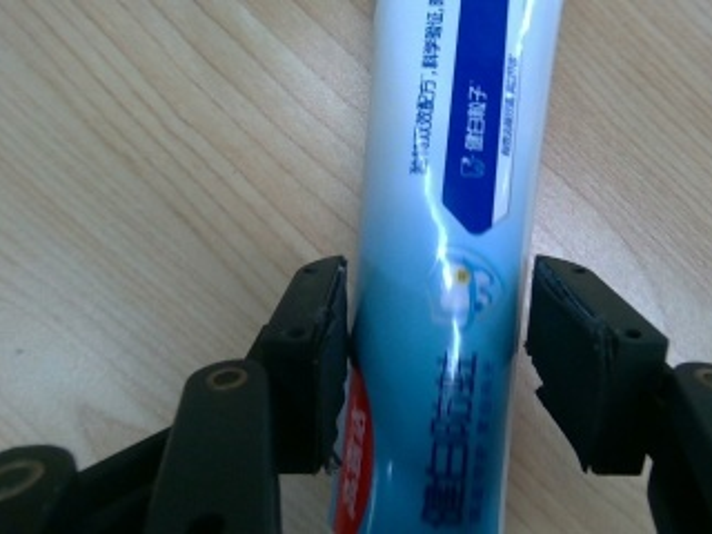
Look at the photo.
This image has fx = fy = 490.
proximity winner the surface at (343, 288) vs the surface at (96, 72) = surface at (343, 288)
estimated depth of the surface at (615, 74) (mm) = 126
estimated depth of the surface at (412, 90) (mm) = 103
camera-to-surface at (145, 163) distance (mm) = 140
the surface at (710, 58) depth from viewpoint (mm) = 123
camera depth of the surface at (561, 92) (mm) = 127
